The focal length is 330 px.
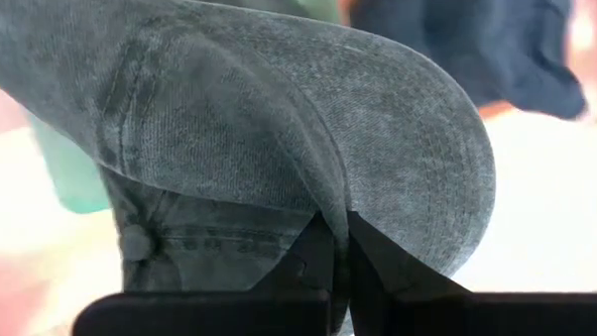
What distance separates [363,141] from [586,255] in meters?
0.603

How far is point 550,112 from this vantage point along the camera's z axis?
10.87 inches

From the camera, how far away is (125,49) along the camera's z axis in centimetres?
12.2

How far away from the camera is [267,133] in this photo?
108mm

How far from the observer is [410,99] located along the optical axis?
133 mm

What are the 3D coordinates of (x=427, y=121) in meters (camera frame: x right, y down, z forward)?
(0.053, -0.019, 0.133)

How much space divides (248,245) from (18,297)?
334 mm

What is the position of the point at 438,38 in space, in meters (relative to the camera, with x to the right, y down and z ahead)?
(0.123, -0.114, 0.286)

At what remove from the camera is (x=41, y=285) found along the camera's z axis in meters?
0.319

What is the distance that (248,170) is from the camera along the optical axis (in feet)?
0.376

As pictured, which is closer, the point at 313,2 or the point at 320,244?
the point at 320,244

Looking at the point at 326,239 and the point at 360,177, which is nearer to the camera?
the point at 326,239

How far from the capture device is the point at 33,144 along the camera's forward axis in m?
0.299

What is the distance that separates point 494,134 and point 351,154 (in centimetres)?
38.6

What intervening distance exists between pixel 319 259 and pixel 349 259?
19 mm

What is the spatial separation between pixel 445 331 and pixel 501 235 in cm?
50.7

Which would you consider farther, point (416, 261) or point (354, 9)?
point (354, 9)

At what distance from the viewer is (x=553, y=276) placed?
0.502 metres

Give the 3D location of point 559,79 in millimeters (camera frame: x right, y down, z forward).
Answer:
(221, -75, 272)

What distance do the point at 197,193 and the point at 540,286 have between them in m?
0.585

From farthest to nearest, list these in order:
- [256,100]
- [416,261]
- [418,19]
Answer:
[418,19]
[256,100]
[416,261]

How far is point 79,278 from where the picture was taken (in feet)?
1.071

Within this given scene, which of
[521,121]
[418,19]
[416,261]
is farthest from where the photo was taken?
[521,121]
